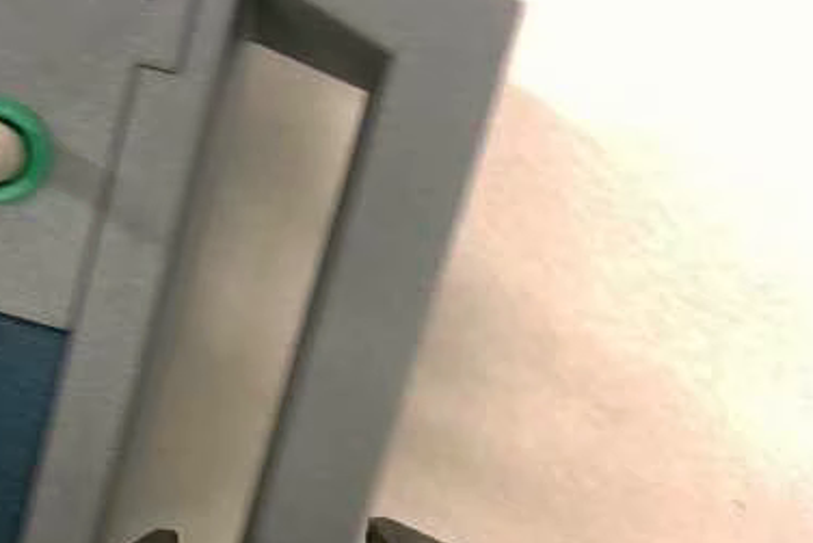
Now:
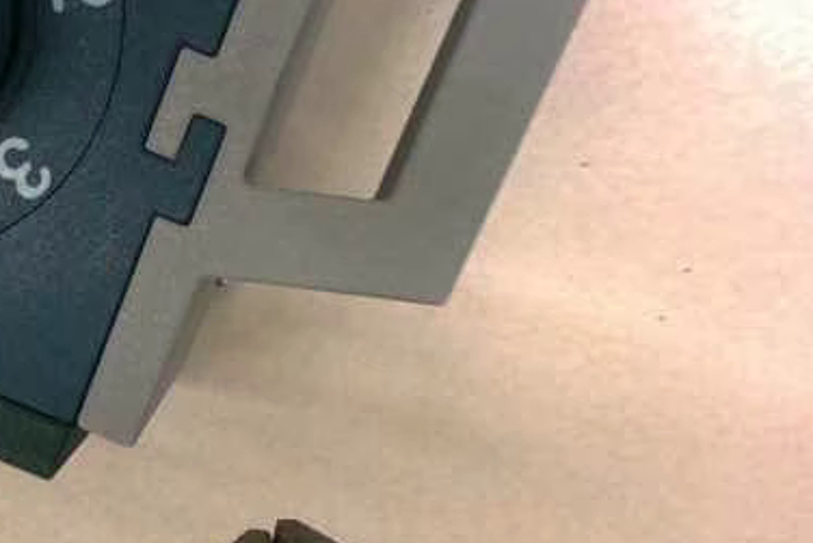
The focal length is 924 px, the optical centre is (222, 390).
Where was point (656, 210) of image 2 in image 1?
out of view
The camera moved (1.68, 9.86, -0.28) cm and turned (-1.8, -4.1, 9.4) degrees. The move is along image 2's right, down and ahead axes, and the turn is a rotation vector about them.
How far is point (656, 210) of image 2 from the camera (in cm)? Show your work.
Match in image 1: out of view, so can't triangulate
Depth ≈ 21.9 cm
